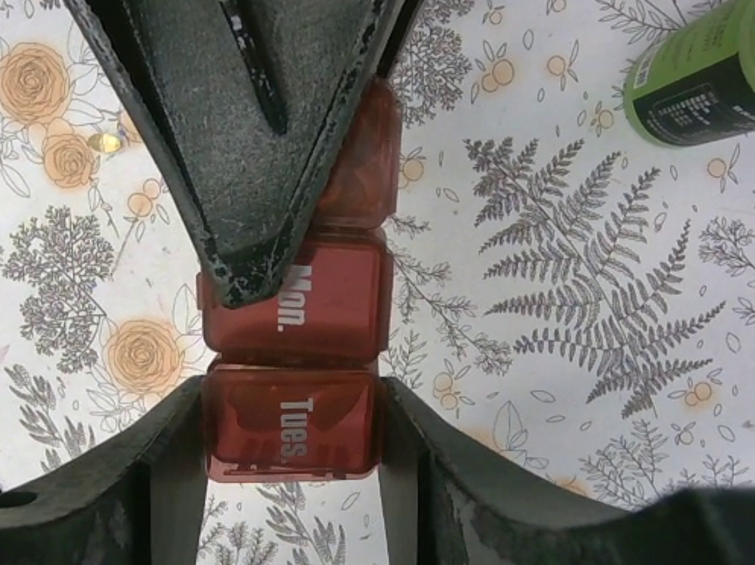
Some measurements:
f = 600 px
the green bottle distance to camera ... 215 millimetres
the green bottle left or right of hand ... right
